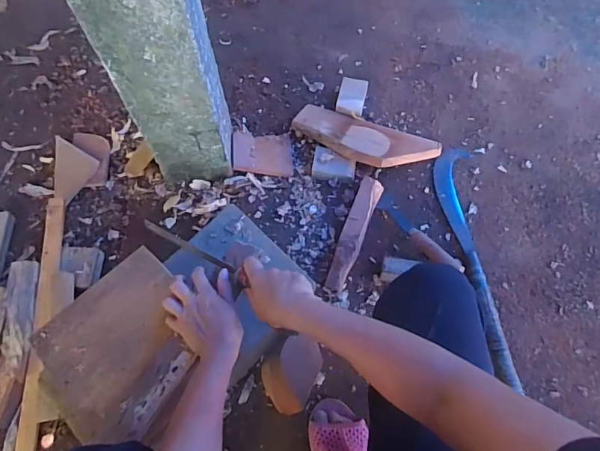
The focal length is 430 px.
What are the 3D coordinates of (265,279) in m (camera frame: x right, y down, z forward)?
(-0.047, 0.074, 0.591)

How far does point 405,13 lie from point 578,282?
34.63 inches

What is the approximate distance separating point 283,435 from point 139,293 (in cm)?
38.3

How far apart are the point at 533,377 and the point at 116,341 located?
2.589 ft

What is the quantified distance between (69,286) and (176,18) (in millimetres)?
597

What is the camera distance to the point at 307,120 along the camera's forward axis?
1.06 meters

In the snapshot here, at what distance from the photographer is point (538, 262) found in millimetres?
971

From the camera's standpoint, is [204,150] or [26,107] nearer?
[204,150]

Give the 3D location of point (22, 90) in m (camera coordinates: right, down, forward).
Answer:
(-0.756, -0.367, 1.182)

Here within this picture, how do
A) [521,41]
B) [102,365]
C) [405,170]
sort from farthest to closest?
[521,41], [405,170], [102,365]

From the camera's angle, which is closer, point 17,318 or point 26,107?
point 17,318

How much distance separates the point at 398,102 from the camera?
1.14 metres

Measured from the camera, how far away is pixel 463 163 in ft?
3.50

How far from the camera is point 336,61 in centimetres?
121.1

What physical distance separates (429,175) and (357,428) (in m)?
0.59

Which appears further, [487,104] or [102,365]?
[487,104]

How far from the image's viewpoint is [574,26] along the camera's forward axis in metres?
1.28

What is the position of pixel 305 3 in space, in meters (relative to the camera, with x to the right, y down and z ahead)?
(0.017, -0.670, 1.313)

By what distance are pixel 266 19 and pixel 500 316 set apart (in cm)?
101.6

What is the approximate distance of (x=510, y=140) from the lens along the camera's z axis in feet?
3.59

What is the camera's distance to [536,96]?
1.15m

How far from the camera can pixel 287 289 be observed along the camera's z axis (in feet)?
1.83

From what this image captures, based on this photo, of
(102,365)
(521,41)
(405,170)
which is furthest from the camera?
(521,41)
